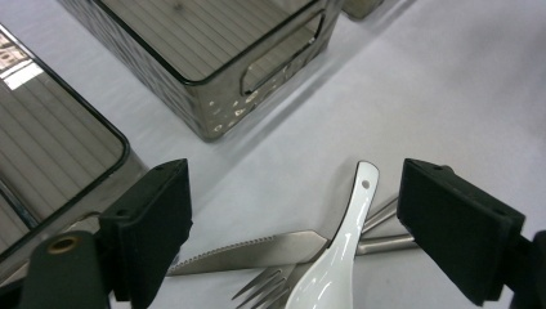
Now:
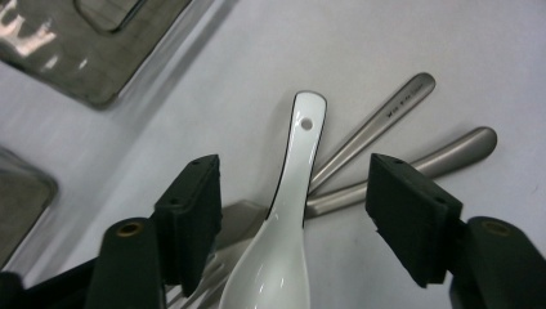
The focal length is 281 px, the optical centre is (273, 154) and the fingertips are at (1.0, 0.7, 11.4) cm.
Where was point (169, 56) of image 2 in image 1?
[265, 114]
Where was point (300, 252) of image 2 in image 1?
[349, 279]
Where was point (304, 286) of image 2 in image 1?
[348, 308]
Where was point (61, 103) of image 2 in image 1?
[179, 131]
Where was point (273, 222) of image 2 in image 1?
[332, 251]
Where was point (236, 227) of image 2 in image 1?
[302, 250]
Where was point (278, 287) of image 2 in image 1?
[328, 306]
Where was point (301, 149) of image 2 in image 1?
[360, 201]
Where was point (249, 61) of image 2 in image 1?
[322, 131]
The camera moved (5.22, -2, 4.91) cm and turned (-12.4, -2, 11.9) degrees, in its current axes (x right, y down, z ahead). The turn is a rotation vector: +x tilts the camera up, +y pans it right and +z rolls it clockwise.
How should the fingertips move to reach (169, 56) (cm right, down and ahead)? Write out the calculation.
Same point in image 1: (265, 114)
Lens distortion: small
Corrected for the turn = (265, 114) rotated by (12.4, 2, -11.9) degrees = (260, 51)
Parallax in x = 260 − 169 = 91 px
Pixels from centre = 260 − 273 = -13 px
Depth = (focal length × move right − pixels from centre × move ahead) ÷ parallax = (281 × 5.22 − (-13) × 4.91) ÷ 91 = (1466.82 − (-63.83)) ÷ 91 = 1530.65 ÷ 91 = 16.8 cm
Right of the camera ≈ -6.3 cm
Down from the camera ≈ -6.0 cm
Offset = (right, down, depth) − fingertips = (-6.3, -6.0, 16.8) − (1.0, 0.7, 11.4) = (-7.3, -6.7, 5.4) cm
Between the fingers? no
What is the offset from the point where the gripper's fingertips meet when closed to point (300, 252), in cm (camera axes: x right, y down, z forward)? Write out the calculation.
Same point in image 1: (349, 279)
Lens distortion: small
Corrected for the turn = (349, 279) rotated by (12.4, 2, -11.9) degrees = (371, 195)
Parallax in x = 371 − 300 = 71 px
Pixels from centre = 371 − 273 = 98 px
Depth = (focal length × move right − pixels from centre × move ahead) ÷ parallax = (281 × 5.22 − 98 × 4.91) ÷ 71 = (1466.82 − 481.18) ÷ 71 = 985.64 ÷ 71 = 13.9 cm
Right of the camera = (x − centre x) × depth ÷ focal length = (300 − 273) × 13.9 ÷ 281 = 1.3 cm
Down from the camera = (y − centre y) × depth ÷ focal length = (252 − 154) × 13.9 ÷ 281 = 4.8 cm
Offset = (right, down, depth) − fingertips = (1.3, 4.8, 13.9) − (1.0, 0.7, 11.4) = (0.3, 4.1, 2.5) cm
Between the fingers? no
